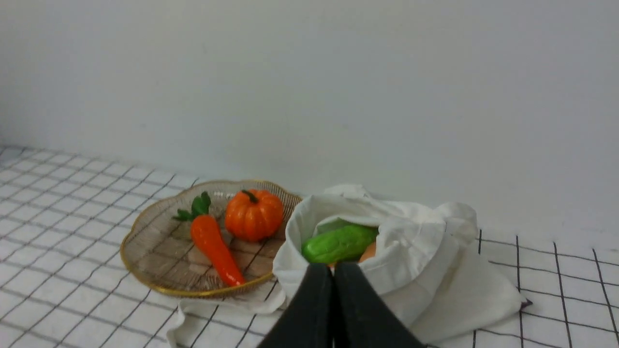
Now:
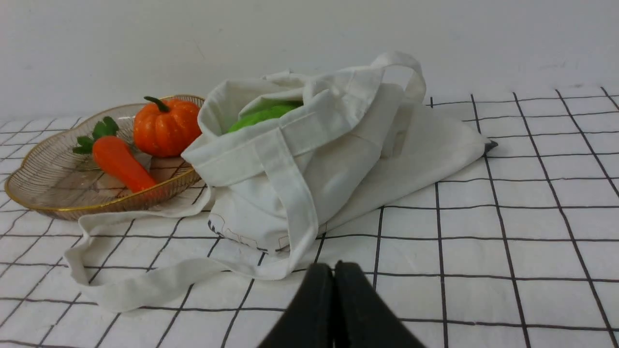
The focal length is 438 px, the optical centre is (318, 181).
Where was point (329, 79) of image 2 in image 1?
[399, 231]
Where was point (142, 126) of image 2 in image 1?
[235, 214]
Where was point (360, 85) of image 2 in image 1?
[424, 241]
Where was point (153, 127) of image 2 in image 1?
[243, 217]
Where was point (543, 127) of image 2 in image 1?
[575, 290]
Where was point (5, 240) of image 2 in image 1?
[112, 298]
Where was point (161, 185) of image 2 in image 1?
[246, 285]
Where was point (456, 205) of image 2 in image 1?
out of view
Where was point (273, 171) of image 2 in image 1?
hidden
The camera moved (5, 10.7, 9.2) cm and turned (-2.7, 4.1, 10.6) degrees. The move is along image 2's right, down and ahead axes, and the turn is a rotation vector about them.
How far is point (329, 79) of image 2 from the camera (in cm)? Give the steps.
Match in image 1: (399, 231)
Lens distortion: small
With the camera's turn undone = (399, 231) rotated by (2.7, -4.1, -10.6) degrees = (373, 197)
Shift in y = 197 - 79 = 118 px
Pixels from centre = 197 - 181 = 16 px
Depth = (focal length · move down - pixels from centre · move ahead) / shift = (438 · 10.7 - 16 · 9.2) / 118 = (4686.6 - 147.2) / 118 = 4539.4 / 118 = 38.5 cm
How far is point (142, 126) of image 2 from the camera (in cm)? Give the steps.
Match in image 1: (235, 214)
Lens distortion: small
With the camera's turn undone = (235, 214) rotated by (2.7, -4.1, -10.6) degrees = (208, 212)
Shift in y = 212 - 126 = 86 px
Pixels from centre = 212 - 181 = 31 px
Depth = (focal length · move down - pixels from centre · move ahead) / shift = (438 · 10.7 - 31 · 9.2) / 86 = (4686.6 - 285.2) / 86 = 4401.4 / 86 = 51.2 cm
